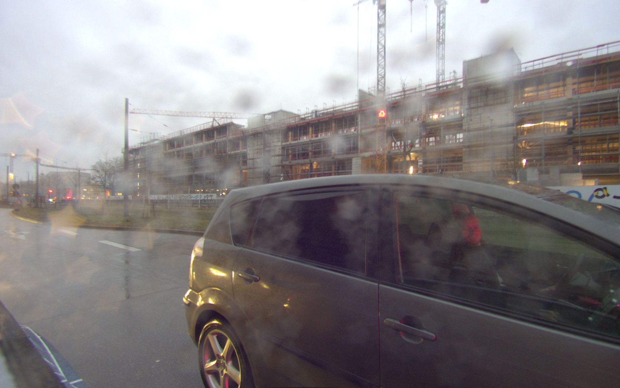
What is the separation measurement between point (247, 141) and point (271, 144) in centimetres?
1134

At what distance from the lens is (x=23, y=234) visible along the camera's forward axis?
43.6 ft

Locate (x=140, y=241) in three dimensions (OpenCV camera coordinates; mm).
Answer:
(-5527, 1562, 10799)

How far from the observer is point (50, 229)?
15551mm

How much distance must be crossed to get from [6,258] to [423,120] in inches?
476

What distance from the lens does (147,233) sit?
13157 mm

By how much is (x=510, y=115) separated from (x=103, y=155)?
1768 inches

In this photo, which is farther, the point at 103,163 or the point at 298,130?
the point at 298,130

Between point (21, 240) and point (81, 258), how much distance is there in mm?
6113

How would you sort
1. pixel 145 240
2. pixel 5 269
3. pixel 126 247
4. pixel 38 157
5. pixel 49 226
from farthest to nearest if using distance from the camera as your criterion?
pixel 38 157, pixel 49 226, pixel 145 240, pixel 126 247, pixel 5 269

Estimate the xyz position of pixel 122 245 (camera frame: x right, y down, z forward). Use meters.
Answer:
(-5.64, 1.58, 9.95)

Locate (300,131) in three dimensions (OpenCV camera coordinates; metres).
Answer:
(-1.02, -12.23, 65.59)

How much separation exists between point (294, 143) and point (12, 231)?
51.4m

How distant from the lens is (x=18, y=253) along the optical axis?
8814 mm

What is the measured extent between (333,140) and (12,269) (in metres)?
52.4

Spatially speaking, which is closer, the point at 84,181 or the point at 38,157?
the point at 84,181

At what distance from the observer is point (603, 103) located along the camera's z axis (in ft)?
115

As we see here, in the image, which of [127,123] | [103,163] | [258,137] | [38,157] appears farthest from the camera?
[258,137]

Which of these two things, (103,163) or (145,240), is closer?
(145,240)

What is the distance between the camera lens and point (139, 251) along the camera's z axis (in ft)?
29.1

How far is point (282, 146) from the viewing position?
64564 millimetres

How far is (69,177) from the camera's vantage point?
36425mm

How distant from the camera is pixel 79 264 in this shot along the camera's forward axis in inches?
287
